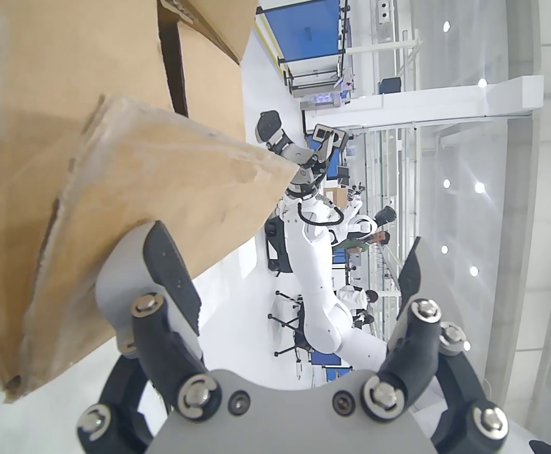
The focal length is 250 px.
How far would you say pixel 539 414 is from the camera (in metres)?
4.627

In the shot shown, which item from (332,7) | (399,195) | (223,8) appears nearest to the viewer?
(223,8)

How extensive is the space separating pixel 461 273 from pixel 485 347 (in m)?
2.104

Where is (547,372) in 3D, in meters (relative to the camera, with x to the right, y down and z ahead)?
(6.248, 3.390, 4.767)

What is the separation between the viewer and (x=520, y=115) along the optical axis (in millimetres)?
5163

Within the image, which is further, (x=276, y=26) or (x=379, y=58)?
(x=379, y=58)

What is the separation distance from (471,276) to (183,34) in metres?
8.683

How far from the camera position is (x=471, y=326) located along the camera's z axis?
6523 mm

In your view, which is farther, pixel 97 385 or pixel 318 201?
pixel 318 201

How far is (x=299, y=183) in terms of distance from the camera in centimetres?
46.0

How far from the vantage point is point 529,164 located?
529.8cm

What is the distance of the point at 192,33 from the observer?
9.63 inches

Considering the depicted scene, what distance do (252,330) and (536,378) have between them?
7.454 m

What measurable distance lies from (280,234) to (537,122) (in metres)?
6.557

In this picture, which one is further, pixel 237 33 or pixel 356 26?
pixel 356 26

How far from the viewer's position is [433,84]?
20.306 feet

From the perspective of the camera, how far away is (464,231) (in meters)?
6.800

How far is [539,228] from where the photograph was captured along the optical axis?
5017 mm

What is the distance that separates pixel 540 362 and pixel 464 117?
6189 mm

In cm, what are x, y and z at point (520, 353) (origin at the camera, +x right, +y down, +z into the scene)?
(584.5, 305.9, 517.2)

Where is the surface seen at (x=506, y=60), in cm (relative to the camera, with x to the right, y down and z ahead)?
(526.3, -384.9, 493.5)

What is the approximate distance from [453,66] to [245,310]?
7972 millimetres

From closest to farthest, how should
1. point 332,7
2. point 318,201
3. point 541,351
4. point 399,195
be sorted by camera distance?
point 318,201
point 332,7
point 541,351
point 399,195
